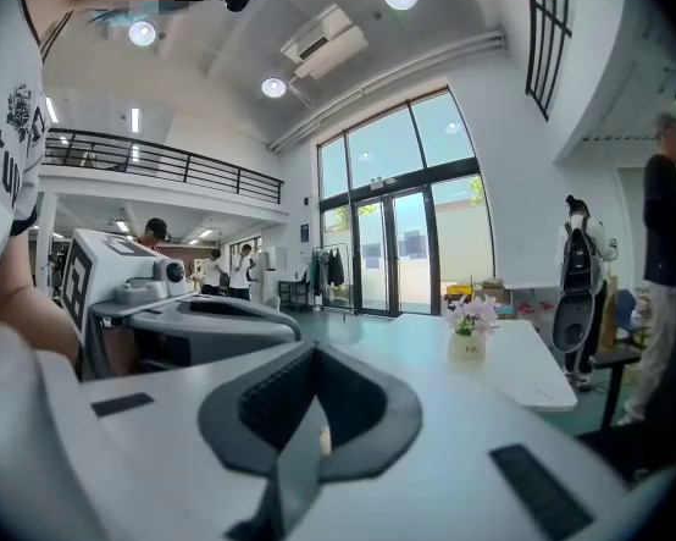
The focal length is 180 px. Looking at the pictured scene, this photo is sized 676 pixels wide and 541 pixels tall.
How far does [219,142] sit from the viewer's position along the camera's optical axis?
3.176 meters

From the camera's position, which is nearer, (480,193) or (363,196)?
(480,193)

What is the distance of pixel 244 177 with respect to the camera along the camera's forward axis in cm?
374.7

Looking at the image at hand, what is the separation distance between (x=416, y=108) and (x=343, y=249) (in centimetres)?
346.7

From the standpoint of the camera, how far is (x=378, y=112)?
322.9 centimetres

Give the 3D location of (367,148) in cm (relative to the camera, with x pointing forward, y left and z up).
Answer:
(354.9, -71.0, 267.2)

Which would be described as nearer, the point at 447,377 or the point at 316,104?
the point at 447,377

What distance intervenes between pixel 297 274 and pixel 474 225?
3909 millimetres

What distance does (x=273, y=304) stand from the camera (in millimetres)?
1615

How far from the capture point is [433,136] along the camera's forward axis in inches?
109.74

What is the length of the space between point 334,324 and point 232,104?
5.531 m

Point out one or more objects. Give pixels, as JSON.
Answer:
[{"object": "table", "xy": [526, 363]}]

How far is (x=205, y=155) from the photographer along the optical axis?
2995 millimetres

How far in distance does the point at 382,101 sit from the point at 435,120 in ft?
3.783

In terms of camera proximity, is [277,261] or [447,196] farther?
[277,261]

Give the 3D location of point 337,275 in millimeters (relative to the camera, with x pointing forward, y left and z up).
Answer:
(3790, 13, -102)

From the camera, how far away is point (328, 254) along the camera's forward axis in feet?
12.759

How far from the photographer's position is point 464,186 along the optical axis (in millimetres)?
2677
